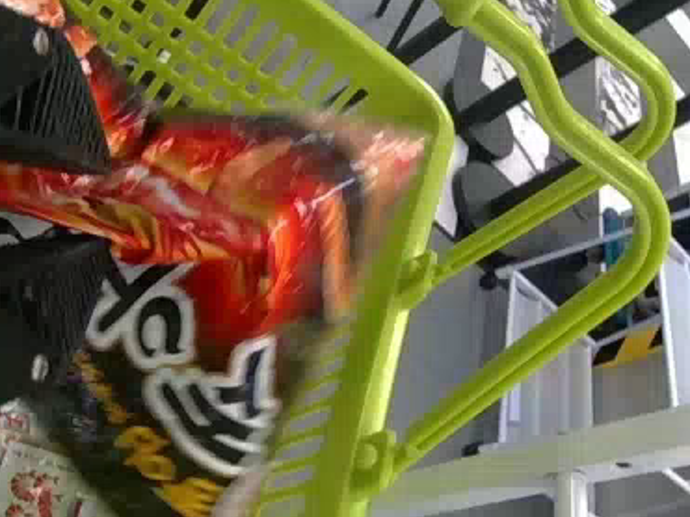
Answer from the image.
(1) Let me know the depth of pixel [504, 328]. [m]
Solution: Roughly 1.902 m from the viewpoint.
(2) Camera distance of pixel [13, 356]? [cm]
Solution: Estimated at 14.4 cm.
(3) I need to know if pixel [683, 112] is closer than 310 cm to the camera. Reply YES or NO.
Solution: YES
